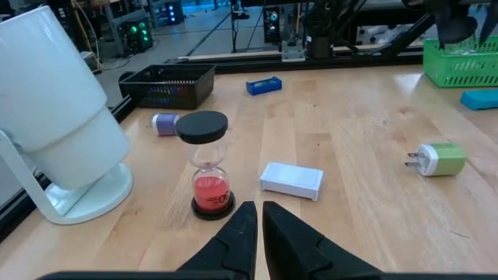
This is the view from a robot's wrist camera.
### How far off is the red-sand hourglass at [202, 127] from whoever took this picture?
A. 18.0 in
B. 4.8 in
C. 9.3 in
C

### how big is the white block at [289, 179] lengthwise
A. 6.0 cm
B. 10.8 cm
A

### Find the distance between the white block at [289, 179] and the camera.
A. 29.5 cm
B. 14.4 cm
A

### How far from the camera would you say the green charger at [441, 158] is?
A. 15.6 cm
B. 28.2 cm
B

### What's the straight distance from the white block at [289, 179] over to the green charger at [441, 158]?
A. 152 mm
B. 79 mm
A

